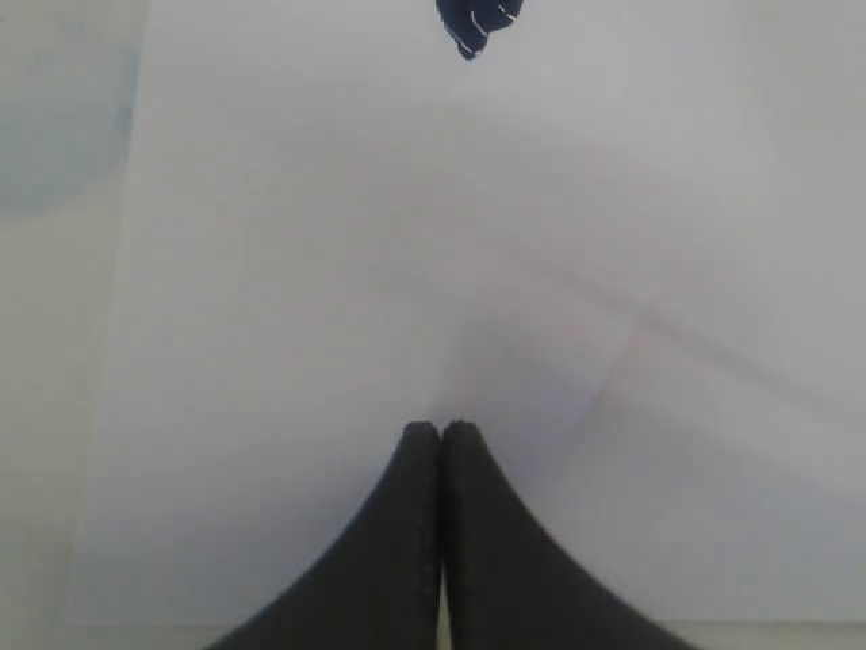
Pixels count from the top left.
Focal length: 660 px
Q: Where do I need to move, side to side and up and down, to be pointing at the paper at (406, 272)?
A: 0.007 m left and 0.026 m up
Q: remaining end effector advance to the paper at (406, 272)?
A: 0.034 m
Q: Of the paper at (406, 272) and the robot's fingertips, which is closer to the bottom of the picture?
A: the robot's fingertips
